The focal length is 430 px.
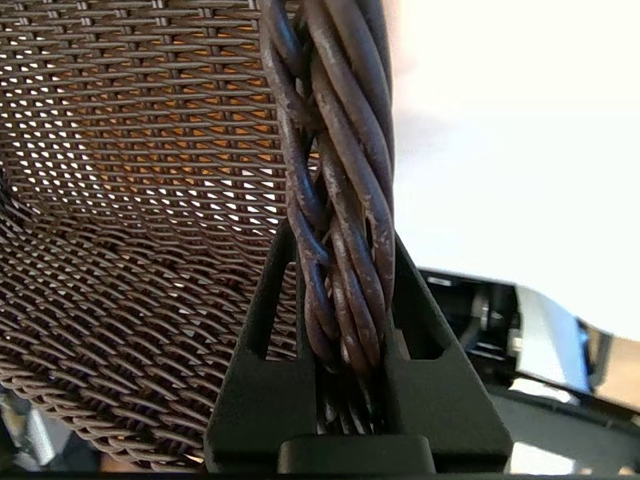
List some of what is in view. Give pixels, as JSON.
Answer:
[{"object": "dark basket", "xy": [83, 201]}]

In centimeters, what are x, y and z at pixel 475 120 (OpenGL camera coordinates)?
(11.5, 8.9, -32.9)

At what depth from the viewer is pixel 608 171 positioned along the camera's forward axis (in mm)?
300

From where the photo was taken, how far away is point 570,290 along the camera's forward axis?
333 millimetres

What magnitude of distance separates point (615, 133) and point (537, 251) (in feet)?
0.30

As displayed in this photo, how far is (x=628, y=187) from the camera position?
29.8cm

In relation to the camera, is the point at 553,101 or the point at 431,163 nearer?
the point at 553,101

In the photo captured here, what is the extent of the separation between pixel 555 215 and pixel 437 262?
0.10 m

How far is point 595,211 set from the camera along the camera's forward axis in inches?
12.22

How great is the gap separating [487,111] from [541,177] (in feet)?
0.20

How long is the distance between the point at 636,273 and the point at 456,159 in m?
0.14

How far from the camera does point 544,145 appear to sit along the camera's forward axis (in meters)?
0.31

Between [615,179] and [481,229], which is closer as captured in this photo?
[615,179]

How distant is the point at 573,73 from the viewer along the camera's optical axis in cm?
29.2

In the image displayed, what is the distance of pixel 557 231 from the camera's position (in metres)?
0.33

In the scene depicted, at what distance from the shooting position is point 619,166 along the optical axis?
0.30 metres

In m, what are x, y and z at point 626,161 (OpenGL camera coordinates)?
(0.199, 0.051, -0.294)
